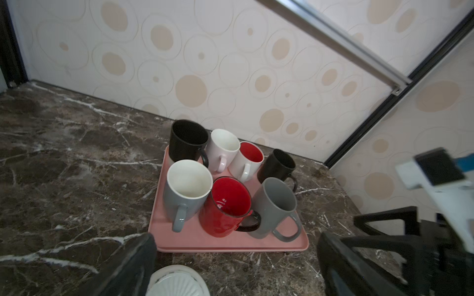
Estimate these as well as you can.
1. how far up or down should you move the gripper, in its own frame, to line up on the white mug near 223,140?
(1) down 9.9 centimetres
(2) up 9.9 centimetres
1
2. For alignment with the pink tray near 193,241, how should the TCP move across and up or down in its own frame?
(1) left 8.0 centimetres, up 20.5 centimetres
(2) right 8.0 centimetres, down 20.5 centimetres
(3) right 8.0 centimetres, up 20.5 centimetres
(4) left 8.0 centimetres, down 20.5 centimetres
4
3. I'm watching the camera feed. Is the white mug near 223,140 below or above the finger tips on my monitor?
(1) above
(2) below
1
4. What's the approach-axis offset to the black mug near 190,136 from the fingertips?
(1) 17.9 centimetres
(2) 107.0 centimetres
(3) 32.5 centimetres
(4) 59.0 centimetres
3
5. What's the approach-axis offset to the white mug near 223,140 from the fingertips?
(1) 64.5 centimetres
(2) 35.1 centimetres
2
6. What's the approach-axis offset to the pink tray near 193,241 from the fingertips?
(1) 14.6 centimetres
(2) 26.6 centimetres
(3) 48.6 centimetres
1
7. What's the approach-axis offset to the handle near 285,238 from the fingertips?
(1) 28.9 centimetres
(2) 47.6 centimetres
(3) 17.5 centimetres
3
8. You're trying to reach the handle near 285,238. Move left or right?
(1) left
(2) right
2
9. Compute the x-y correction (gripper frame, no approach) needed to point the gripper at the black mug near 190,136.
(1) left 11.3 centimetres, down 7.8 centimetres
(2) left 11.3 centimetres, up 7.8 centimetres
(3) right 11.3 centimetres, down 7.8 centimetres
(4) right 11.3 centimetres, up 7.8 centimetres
1
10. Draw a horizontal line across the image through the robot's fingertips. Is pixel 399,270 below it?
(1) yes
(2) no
1
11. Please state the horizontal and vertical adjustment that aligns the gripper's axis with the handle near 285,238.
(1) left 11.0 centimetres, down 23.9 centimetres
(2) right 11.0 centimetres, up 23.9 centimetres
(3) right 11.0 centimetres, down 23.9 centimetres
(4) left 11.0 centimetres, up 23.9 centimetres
3
